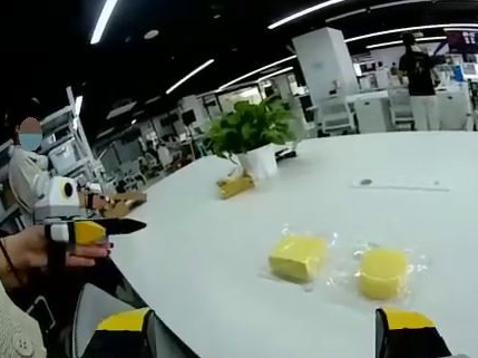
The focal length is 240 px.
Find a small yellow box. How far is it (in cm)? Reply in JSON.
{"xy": [296, 260], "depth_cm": 38.9}
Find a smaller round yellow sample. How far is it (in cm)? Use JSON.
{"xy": [382, 271], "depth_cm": 30.2}
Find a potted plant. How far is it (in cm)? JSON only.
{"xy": [246, 134], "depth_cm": 76.7}
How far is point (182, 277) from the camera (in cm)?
51.9
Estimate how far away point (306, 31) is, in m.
4.431
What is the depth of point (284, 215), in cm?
62.9
